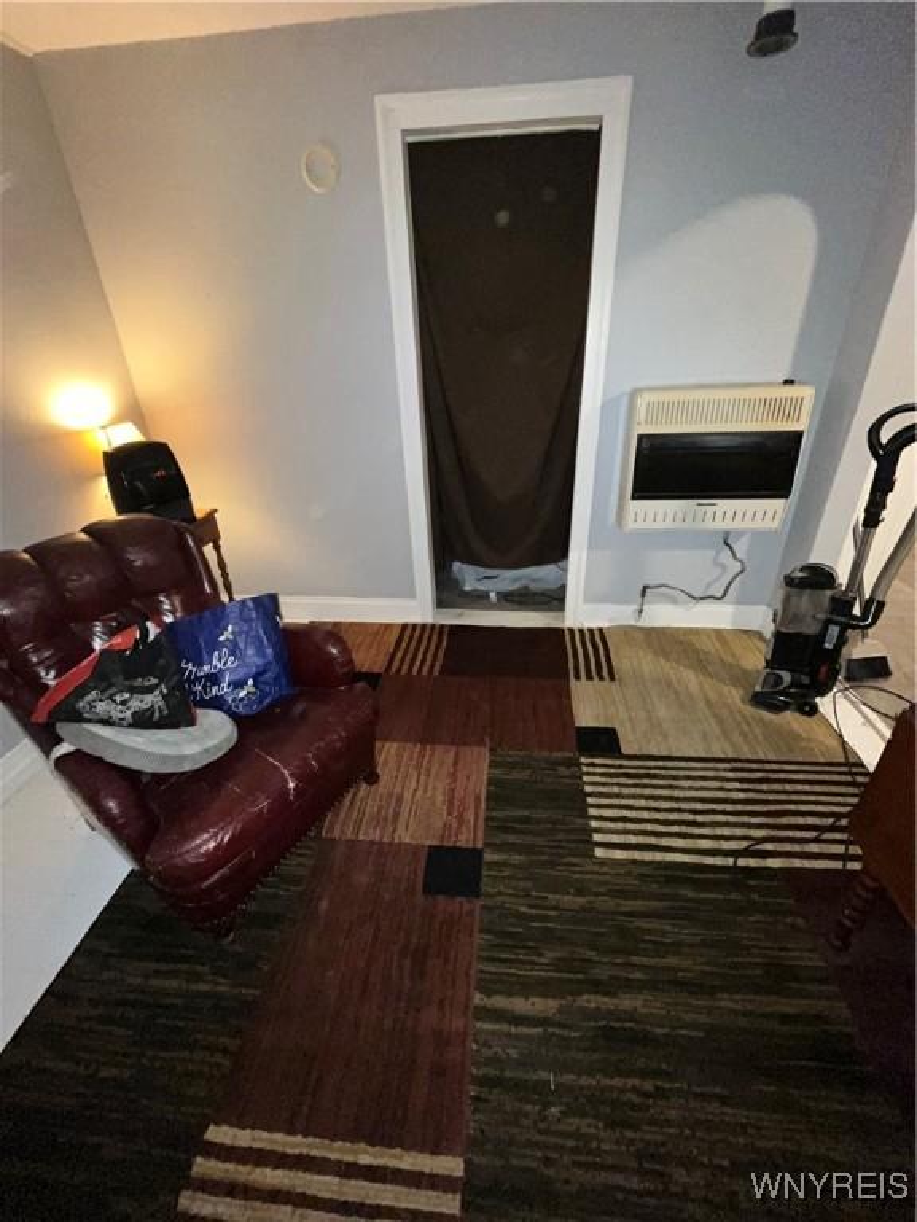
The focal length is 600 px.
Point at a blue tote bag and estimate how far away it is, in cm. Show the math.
Location: (234, 656)
Edge pixels: (196, 614), (274, 700)
Size in pixels = sqrt((274 - 196)^2 + (700 - 614)^2) = 116 px
Actual size ≈ 29.6 cm
Depth = focal length * actual size / size in pixels = 600 * 29.6 / 116 = 153.1 cm
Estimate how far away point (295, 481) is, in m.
2.438
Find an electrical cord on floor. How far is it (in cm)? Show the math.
Location: (698, 595)
Edge pixels: (637, 607), (747, 565)
Size in pixels = sqrt((747 - 637)^2 + (607 - 565)^2) = 118 px
Actual size ≈ 48.2 cm
Depth = focal length * actual size / size in pixels = 600 * 48.2 / 118 = 245.1 cm
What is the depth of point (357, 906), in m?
1.518
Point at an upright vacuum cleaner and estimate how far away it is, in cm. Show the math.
Location: (831, 600)
Edge pixels: (777, 712), (914, 403)
Size in pixels = sqrt((914 - 777)^2 + (712 - 403)^2) = 338 px
Actual size ≈ 110.6 cm
Depth = focal length * actual size / size in pixels = 600 * 110.6 / 338 = 196.3 cm
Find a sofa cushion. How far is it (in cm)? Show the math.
Location: (260, 788)
Edge pixels: (150, 874), (374, 700)
Size in pixels = sqrt((374 - 150)^2 + (874 - 700)^2) = 284 px
Actual size ≈ 66.6 cm
Depth = focal length * actual size / size in pixels = 600 * 66.6 / 284 = 140.7 cm
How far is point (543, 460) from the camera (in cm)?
244.0
